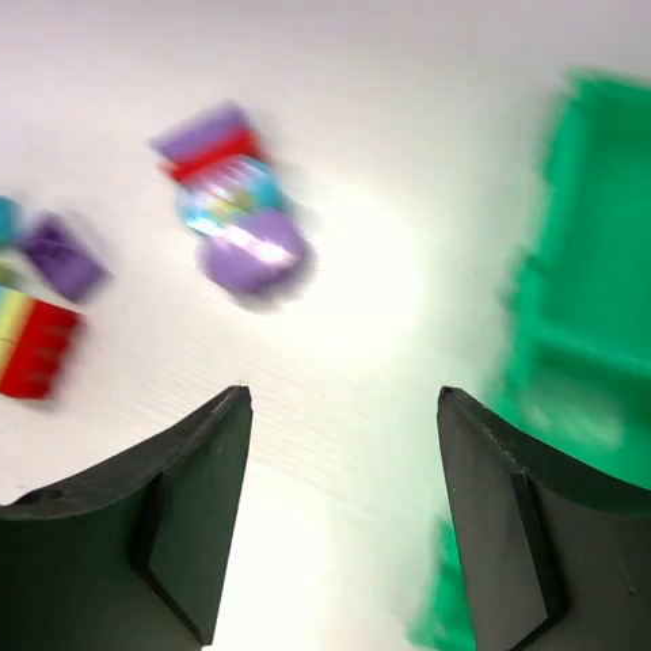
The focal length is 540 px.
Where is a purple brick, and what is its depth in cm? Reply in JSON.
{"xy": [50, 244], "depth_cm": 35.3}
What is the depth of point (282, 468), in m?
0.332
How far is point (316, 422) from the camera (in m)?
0.334
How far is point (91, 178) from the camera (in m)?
0.381
